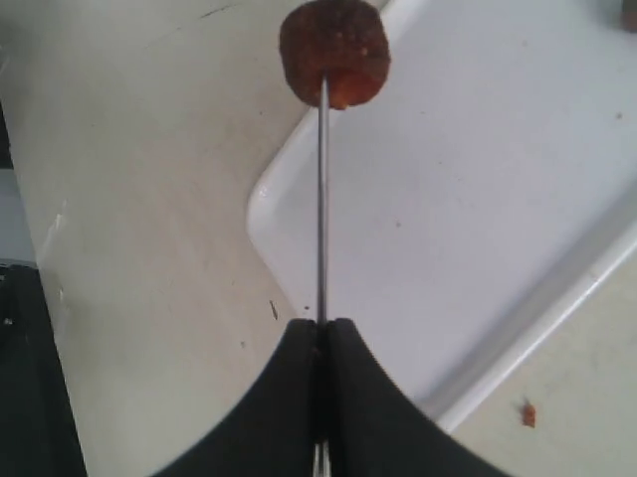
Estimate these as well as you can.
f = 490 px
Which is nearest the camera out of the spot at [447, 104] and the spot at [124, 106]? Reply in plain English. The spot at [447, 104] sits closer.
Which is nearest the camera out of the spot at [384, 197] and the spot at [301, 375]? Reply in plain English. The spot at [301, 375] sits closer.
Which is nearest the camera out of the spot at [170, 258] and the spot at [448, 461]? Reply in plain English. The spot at [448, 461] sits closer.
